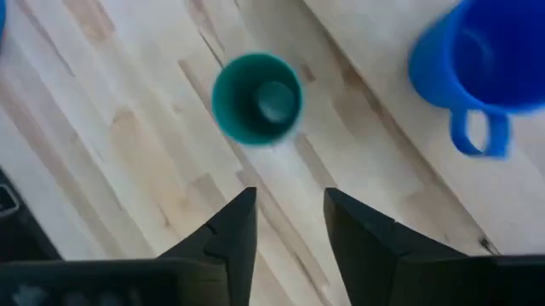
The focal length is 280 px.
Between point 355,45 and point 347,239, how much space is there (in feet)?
0.757

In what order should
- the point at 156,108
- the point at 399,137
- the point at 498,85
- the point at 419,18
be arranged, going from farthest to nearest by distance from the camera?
the point at 156,108 > the point at 399,137 > the point at 419,18 > the point at 498,85

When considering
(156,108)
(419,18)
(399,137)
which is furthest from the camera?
(156,108)

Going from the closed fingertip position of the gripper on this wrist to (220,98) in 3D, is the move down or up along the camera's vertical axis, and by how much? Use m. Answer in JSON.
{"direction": "up", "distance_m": 0.067}

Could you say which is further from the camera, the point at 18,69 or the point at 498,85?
the point at 18,69

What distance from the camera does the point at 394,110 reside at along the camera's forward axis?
0.270 metres

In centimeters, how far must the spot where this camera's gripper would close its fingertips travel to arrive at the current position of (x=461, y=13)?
16.3

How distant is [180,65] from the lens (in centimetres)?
34.1

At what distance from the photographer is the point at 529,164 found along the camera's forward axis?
0.258 m

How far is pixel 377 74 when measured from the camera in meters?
0.267

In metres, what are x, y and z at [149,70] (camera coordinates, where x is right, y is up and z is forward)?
(-0.154, 0.105, 0.348)

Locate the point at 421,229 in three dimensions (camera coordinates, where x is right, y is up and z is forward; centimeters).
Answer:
(17.9, -9.2, 32.7)

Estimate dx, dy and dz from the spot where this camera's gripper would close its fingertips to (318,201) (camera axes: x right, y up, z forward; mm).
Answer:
(47, -41, 232)

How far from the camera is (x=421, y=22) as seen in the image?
254 mm

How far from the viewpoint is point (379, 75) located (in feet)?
0.875

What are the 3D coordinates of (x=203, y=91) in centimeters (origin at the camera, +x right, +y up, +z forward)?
(-8.4, 7.6, 34.2)

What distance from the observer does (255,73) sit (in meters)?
0.287

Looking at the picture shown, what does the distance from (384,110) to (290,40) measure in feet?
0.441

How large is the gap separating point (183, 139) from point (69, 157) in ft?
0.575

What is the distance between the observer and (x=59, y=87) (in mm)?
371

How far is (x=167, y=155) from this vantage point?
36.2 cm

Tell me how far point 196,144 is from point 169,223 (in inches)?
4.63

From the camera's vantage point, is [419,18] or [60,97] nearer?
[419,18]

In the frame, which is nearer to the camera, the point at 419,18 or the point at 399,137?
the point at 419,18

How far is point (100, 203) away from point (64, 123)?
12.1cm

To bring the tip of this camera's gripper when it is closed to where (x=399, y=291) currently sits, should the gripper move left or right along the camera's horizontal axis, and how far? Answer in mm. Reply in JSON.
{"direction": "right", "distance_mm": 17}

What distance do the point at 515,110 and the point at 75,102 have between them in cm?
46.6
